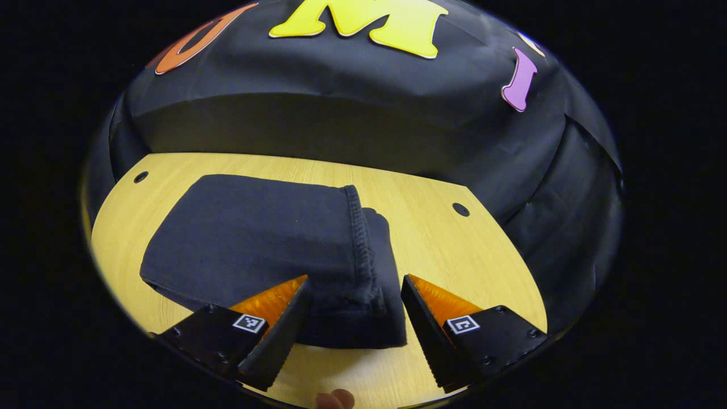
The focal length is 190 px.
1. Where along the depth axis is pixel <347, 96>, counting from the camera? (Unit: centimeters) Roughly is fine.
About 27 centimeters
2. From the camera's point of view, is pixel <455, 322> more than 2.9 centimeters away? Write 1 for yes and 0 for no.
1
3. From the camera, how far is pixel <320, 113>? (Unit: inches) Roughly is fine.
About 12 inches
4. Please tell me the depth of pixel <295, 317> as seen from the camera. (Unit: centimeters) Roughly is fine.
About 9 centimeters
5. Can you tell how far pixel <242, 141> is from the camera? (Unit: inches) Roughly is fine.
About 12 inches
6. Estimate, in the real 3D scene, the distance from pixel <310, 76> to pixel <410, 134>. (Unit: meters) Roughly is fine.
About 0.25 meters
